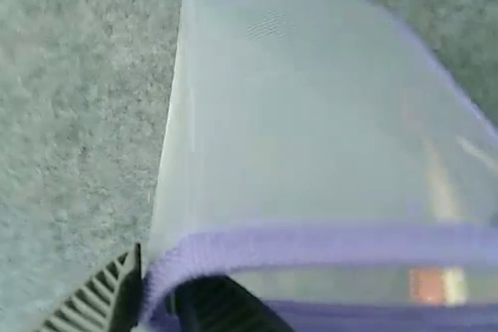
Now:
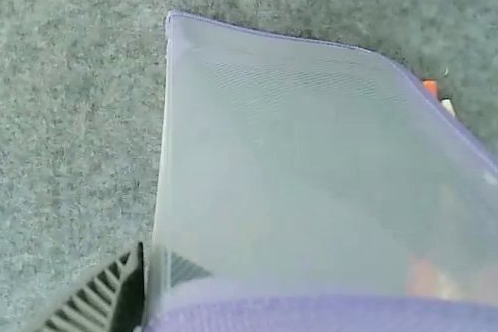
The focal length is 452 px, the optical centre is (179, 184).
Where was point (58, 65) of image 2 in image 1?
[45, 114]
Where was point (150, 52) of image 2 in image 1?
[131, 90]
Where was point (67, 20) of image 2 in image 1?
[48, 68]
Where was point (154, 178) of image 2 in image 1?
[152, 213]
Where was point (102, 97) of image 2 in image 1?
[91, 139]
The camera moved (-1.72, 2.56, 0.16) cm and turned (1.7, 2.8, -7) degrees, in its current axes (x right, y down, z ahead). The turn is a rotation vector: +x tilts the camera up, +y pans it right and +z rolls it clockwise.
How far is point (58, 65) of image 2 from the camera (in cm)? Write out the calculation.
In image 1: (45, 114)
Lens distortion: small
Without the rotation = (45, 114) rotated by (-1.7, -2.8, 7) degrees = (30, 109)
Disparity in y = 109 - 65 = 44 px
Pixels from centre = 109 - 184 = -75 px
Depth = (focal length * move down - pixels from centre * move ahead) / disparity = (452 * 2.56 - (-75) * 0.16) / 44 = (1157.12 - (-12)) / 44 = 1169.12 / 44 = 26.6 cm
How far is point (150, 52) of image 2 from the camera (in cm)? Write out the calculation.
In image 1: (131, 90)
Lens distortion: small
Without the rotation = (131, 90) rotated by (-1.7, -2.8, 7) degrees = (120, 97)
Disparity in y = 97 - 52 = 45 px
Pixels from centre = 97 - 184 = -87 px
Depth = (focal length * move down - pixels from centre * move ahead) / disparity = (452 * 2.56 - (-87) * 0.16) / 45 = (1157.12 - (-13.92)) / 45 = 1171.04 / 45 = 26.0 cm
